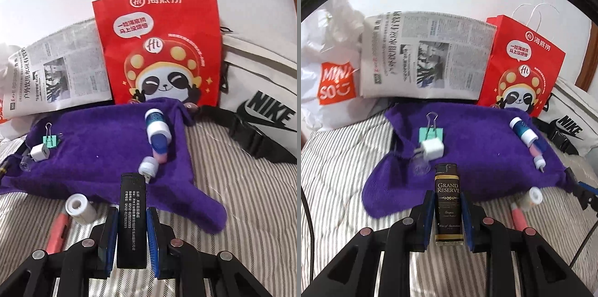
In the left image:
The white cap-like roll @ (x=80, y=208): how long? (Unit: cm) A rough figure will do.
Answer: 4 centimetres
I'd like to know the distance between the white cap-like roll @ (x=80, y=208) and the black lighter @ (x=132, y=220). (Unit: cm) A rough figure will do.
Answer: 8 centimetres
